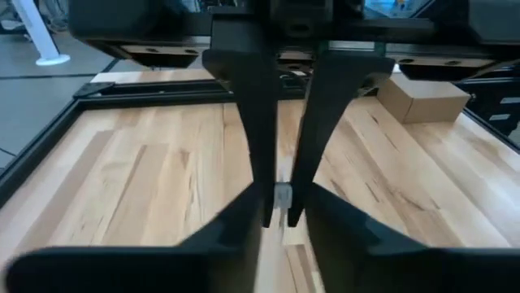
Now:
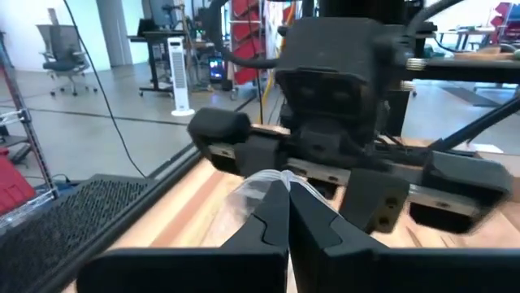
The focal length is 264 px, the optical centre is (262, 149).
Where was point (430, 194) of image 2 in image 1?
moved
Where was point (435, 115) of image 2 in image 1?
hidden
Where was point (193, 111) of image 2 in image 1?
[67, 56]
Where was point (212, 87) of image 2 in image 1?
hidden
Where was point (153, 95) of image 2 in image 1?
[3, 40]
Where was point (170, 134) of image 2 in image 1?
[44, 90]
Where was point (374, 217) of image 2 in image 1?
moved
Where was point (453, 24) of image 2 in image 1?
out of view
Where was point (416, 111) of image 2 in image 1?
hidden
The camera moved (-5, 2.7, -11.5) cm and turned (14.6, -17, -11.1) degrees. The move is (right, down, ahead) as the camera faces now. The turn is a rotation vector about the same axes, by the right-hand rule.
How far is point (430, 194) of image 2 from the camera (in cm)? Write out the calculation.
In image 1: it moved, so can't triangulate
Estimated depth ≈ 14.0 cm
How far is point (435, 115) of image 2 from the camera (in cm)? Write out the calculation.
In image 1: hidden, so can't triangulate
Estimated depth ≈ 313.5 cm
